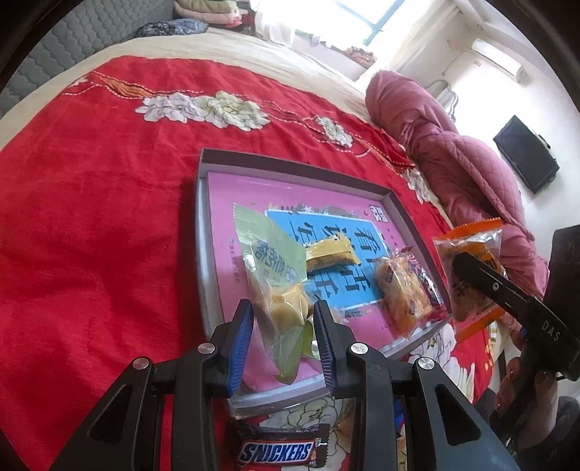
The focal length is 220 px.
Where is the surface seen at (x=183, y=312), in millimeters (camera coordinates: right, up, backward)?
(-70, -44, -138)

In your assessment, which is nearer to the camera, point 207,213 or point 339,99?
point 207,213

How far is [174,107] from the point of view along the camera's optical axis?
0.248 metres

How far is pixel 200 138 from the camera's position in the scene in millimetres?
242

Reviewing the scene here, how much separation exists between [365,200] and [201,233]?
0.836 ft

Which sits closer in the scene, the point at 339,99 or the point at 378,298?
the point at 378,298

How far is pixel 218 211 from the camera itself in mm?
198

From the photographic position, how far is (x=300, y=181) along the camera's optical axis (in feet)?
0.886

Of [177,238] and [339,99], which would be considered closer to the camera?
[177,238]

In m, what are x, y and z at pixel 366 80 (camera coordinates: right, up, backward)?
(1.041, 2.161, -2.149)

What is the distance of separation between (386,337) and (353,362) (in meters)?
0.158

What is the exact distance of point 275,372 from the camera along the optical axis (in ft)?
0.459

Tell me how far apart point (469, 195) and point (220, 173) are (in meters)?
0.757

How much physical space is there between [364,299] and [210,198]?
182mm

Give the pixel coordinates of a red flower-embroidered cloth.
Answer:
[90, 217]

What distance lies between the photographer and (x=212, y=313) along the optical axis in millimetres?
146

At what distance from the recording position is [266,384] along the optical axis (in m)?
0.132

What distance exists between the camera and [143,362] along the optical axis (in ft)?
0.210
